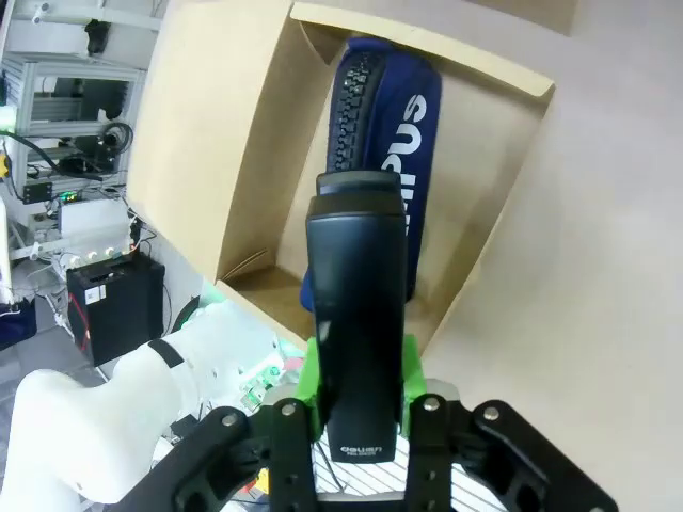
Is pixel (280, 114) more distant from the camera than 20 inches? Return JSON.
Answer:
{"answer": false}
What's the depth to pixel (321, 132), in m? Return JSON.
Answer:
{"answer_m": 0.332}
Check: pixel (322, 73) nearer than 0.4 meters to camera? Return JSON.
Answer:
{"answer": true}
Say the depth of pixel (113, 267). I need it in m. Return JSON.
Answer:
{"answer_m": 1.830}
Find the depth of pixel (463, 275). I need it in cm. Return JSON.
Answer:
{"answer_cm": 30.2}
